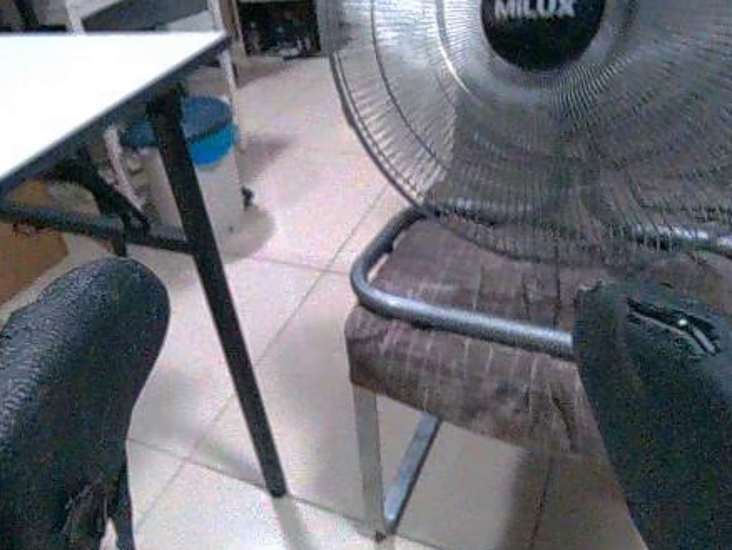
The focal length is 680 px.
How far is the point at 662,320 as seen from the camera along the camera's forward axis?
0.083 m

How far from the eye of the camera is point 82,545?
71mm

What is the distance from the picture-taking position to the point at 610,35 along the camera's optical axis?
0.512 m

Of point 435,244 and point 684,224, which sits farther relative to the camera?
point 435,244

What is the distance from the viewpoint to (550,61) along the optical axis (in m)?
0.535

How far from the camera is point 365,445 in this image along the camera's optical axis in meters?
0.840

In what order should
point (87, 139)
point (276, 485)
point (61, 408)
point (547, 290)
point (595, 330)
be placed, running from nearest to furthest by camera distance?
point (61, 408)
point (595, 330)
point (87, 139)
point (547, 290)
point (276, 485)

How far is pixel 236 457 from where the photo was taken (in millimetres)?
1093

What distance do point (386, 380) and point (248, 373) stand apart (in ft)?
0.766

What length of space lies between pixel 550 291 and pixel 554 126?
20.8 centimetres

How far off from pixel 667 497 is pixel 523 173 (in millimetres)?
554

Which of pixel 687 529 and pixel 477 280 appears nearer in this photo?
pixel 687 529

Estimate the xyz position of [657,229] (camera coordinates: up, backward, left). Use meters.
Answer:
(0.038, -0.584, -0.243)

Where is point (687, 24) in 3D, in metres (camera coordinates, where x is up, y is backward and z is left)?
(0.177, -0.489, -0.226)

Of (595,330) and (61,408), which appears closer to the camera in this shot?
(61,408)

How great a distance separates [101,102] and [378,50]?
250 mm

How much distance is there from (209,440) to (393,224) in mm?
538

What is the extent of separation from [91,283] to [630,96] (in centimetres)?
52.2

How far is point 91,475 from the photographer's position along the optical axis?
73 mm

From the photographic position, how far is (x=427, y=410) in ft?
2.478

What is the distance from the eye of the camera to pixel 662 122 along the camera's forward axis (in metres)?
0.529

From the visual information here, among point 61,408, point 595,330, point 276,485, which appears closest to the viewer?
point 61,408

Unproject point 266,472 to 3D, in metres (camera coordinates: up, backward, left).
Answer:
(-0.293, -1.006, 0.149)
